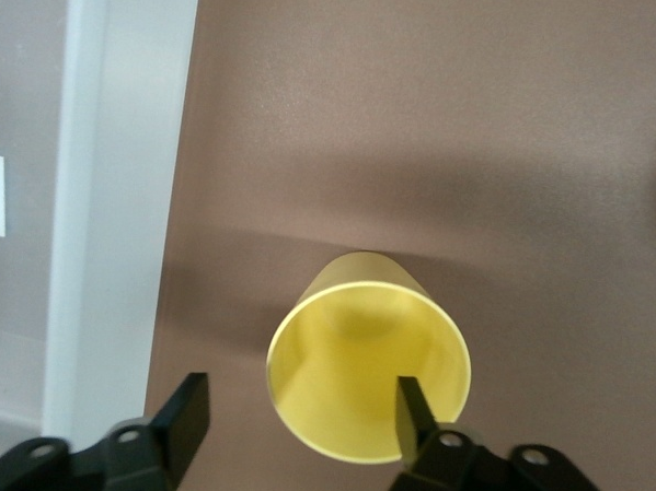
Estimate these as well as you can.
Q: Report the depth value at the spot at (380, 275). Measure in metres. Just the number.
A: 0.169
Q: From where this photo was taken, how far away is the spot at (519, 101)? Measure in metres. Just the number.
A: 0.207
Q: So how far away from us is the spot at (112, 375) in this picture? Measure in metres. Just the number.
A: 0.195
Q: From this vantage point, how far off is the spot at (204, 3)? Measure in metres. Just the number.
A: 0.205
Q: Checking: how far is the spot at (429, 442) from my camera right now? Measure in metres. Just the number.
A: 0.110
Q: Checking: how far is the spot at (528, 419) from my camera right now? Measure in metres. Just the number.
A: 0.247
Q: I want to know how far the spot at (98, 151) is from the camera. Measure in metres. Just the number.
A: 0.140
